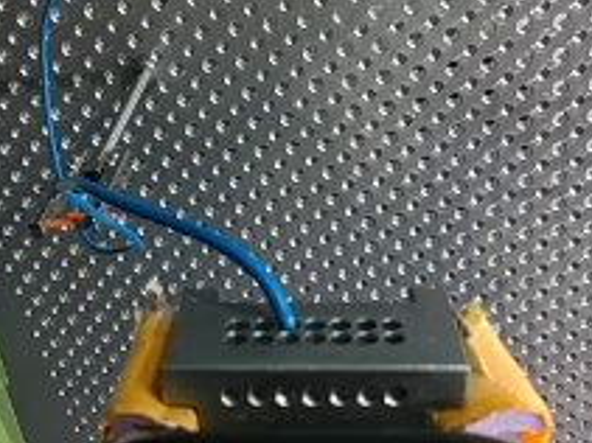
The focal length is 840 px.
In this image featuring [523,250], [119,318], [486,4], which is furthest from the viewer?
[119,318]

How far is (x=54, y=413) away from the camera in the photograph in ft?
2.190

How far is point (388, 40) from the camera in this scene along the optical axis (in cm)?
48.1

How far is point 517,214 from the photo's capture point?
539 millimetres

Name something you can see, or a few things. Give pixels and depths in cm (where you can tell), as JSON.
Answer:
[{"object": "silver perforated metal table", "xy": [548, 74], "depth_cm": 48.6}, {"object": "small clip", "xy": [57, 217]}, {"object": "slim metal post", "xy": [127, 116], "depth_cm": 49.0}, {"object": "thin blue cable", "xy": [186, 231]}]

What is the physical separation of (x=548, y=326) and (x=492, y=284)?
0.054 meters

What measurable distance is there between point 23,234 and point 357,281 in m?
0.228

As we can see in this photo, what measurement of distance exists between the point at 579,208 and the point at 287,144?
189 mm

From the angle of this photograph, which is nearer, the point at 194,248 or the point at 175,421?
the point at 175,421

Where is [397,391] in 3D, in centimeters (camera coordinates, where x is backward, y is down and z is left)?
(-11.4, 2.3, -1.4)

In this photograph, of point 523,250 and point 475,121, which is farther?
point 523,250

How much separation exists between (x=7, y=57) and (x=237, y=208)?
167 mm

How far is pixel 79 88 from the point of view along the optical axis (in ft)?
1.670

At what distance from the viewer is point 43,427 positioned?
67.8cm

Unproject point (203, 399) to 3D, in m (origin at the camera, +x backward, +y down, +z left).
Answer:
(-0.113, 0.024, 0.012)

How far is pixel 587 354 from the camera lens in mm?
599

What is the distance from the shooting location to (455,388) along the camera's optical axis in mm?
113

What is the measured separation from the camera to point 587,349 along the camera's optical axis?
597 millimetres
